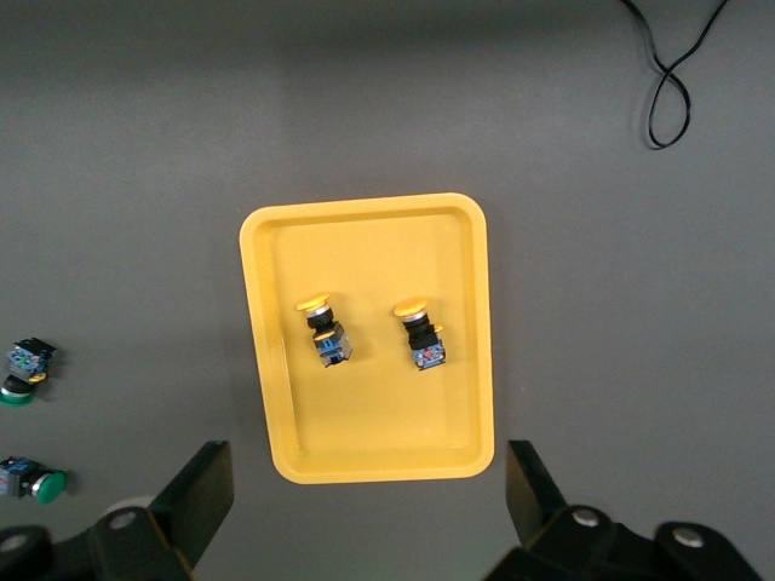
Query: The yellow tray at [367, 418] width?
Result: Just about 10.5 inches.
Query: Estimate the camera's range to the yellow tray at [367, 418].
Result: 22.8 inches from the camera.
